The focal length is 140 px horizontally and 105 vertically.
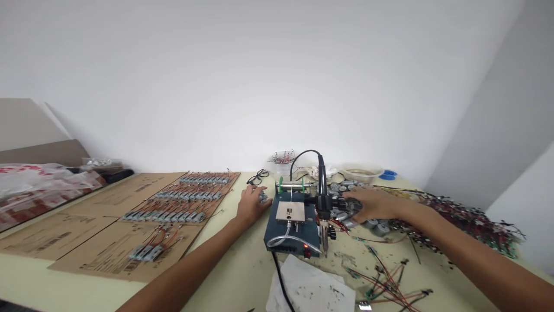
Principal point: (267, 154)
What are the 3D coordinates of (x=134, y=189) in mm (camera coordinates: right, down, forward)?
(-659, 228, 702)

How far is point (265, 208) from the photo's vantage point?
431mm

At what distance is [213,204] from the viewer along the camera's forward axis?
0.504 metres

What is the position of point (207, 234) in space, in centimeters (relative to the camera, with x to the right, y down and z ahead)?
(-16.9, 30.1, 40.1)

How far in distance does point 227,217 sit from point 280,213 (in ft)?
0.740

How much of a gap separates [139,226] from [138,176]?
0.592 m

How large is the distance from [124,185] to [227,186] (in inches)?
24.31

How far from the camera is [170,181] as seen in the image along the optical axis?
728 mm

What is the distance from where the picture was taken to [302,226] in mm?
315

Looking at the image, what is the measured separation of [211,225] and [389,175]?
66.8cm

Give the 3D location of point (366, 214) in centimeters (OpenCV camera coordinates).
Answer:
(21.7, 17.5, 31.0)

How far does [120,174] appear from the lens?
0.857 m

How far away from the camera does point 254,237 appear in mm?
371

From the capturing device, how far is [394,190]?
458 millimetres

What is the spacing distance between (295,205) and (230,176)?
0.420m

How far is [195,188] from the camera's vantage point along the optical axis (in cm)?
61.4

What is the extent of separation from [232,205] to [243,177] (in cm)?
20.3

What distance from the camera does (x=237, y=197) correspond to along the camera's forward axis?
1.827 feet
